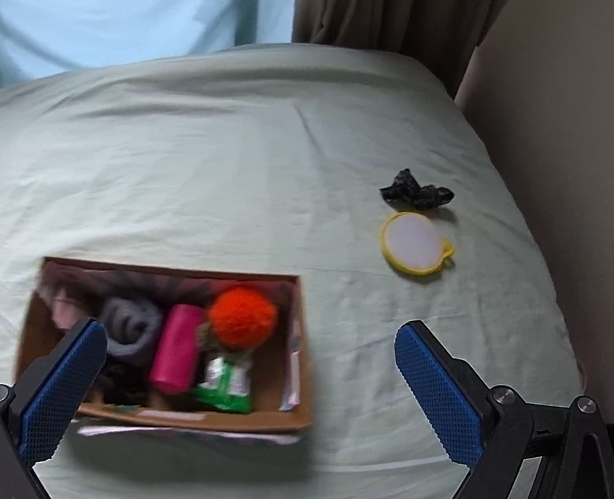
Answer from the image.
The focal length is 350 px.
Input: Estimate the distance between the camera and the green packet at (228, 382). (Unit: millimeters) Format: JSON
Output: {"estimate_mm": 345}
Input: Estimate the distance between the camera and the crumpled black cloth at (417, 195). (Unit: millimeters) Format: JSON
Output: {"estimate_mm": 569}
Input: Estimate the distance between the camera and the bed at (196, 150). (Unit: millimeters) Format: JSON
Output: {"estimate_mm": 575}
Input: Estimate the distance between the camera and the cardboard box at (303, 379). (Unit: millimeters) Format: JSON
Output: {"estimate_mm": 323}
Input: Estimate the distance between the camera and the pink roll at (175, 349). (Unit: millimeters) Format: JSON
Output: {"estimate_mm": 336}
Input: Estimate the distance between the camera and the orange pom-pom at (242, 316). (Unit: millimeters) Format: JSON
Output: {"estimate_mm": 349}
Input: i need the depth for the point at (170, 284)
(Unit: millimeters) Format: JSON
Output: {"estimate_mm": 349}
